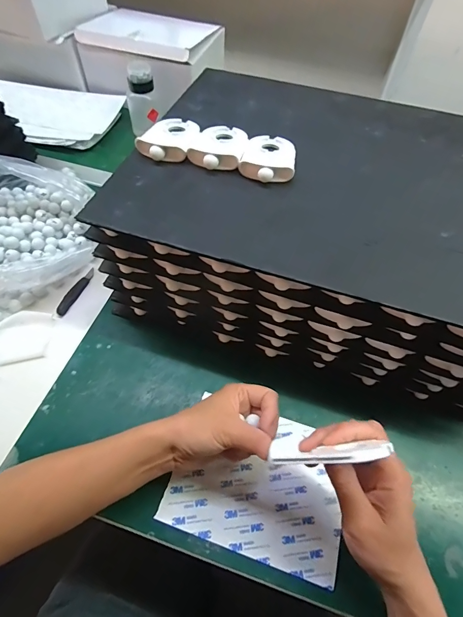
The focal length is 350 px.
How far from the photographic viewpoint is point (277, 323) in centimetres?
36.5

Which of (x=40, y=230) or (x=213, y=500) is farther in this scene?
(x=40, y=230)

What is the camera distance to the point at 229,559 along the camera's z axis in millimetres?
319

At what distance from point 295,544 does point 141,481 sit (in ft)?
0.52

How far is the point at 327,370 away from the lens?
16.50 inches

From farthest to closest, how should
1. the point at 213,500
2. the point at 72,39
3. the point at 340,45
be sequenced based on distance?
the point at 340,45, the point at 72,39, the point at 213,500

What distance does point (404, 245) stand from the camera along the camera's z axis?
0.33m

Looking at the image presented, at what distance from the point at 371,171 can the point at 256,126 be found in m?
0.15

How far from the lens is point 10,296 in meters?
0.45

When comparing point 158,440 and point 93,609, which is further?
point 93,609

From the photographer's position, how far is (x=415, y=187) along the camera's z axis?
0.38m

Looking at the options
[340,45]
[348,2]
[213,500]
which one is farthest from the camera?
[340,45]

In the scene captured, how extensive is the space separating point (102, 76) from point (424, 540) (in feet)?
2.98

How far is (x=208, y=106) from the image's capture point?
451mm

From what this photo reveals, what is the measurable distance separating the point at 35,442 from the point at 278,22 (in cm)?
198.0

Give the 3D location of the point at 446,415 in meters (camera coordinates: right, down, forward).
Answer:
(0.254, 0.126, 0.408)

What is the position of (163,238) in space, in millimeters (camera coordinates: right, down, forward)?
(-63, -65, 320)

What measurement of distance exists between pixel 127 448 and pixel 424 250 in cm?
33.3

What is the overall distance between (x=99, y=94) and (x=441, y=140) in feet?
2.12

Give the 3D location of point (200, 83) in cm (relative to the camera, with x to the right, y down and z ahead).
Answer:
(-4.5, -32.3, 49.6)

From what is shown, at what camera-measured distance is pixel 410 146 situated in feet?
1.38

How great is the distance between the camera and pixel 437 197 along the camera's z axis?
1.221 ft

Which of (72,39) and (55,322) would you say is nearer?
(55,322)
